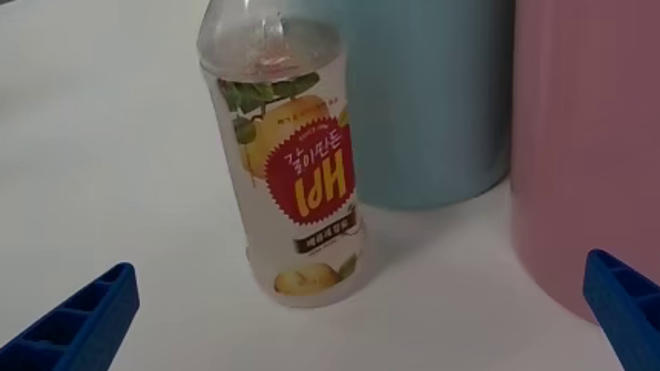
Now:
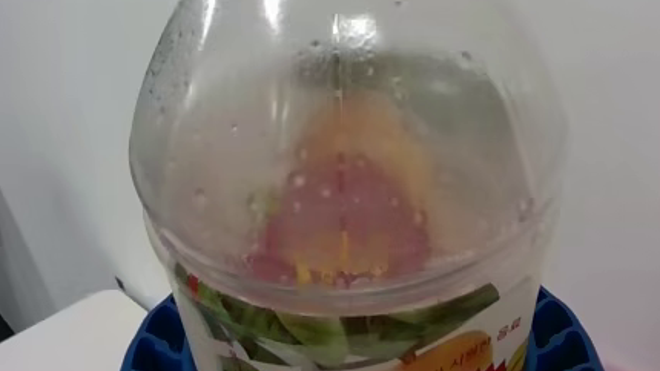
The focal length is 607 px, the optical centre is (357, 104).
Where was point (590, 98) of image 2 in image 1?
out of view
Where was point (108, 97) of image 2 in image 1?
out of view
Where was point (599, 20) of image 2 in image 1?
out of view
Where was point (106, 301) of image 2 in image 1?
out of view
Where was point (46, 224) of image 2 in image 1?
out of view
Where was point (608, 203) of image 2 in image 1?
out of view
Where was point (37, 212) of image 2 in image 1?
out of view
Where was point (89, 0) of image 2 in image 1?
out of view
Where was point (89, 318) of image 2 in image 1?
out of view
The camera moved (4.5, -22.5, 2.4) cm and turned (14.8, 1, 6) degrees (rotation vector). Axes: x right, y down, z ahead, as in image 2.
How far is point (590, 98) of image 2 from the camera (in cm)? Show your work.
Match in image 1: out of view, so can't triangulate
Depth ~ 26.5 cm
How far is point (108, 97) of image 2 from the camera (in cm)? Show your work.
Match in image 1: out of view, so can't triangulate
Depth ~ 68.5 cm
